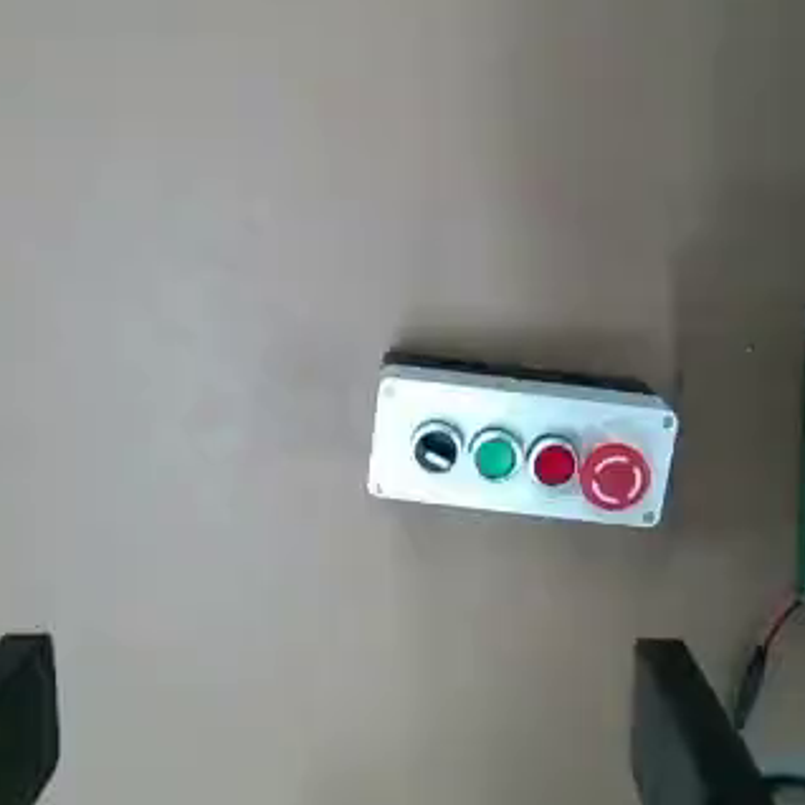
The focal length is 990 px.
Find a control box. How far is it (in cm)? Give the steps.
Location: (482, 436)
Edges: (376, 424), (670, 459)
Span in pixels = √((670 - 376)² + (459 - 424)²) = 296 px
Actual span ≈ 16.8 cm
Distance = focal length · actual span / span in pixels = 990 · 16.8 / 296 = 56.2 cm
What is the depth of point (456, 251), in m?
0.603
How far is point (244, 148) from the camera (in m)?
0.589
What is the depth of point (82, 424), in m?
0.623
